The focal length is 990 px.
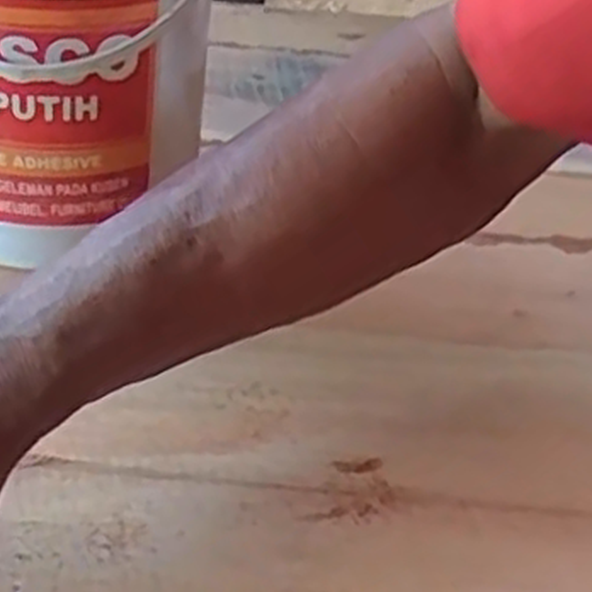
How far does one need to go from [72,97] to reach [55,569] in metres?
0.223

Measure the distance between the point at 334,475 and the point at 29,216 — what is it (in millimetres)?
208

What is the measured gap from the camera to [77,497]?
1.299 ft

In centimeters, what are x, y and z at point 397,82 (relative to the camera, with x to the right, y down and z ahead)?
(3.6, -7.8, 37.1)

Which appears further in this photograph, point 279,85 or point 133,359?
point 279,85

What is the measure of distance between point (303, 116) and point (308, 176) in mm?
26

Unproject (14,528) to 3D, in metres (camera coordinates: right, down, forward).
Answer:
(-0.110, 0.091, 0.378)

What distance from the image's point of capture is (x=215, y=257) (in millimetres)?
353

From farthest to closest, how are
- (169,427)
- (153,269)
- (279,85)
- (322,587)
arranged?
1. (279,85)
2. (169,427)
3. (322,587)
4. (153,269)

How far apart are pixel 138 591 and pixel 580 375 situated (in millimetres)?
257

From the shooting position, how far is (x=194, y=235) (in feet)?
1.154

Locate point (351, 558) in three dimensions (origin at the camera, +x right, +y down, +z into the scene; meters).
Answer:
(0.020, 0.102, 0.393)

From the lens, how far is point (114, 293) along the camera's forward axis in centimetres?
33.5

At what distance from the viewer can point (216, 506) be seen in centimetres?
40.4

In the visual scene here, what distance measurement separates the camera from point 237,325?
37.2cm

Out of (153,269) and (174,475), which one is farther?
(174,475)

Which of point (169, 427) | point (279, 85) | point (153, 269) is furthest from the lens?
point (279, 85)

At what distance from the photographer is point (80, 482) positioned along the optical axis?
40.2 centimetres

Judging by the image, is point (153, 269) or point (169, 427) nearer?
point (153, 269)

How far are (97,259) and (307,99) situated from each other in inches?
4.05

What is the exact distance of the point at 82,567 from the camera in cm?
37.0

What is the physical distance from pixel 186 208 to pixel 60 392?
0.081 metres

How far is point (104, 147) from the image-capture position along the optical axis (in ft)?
1.609
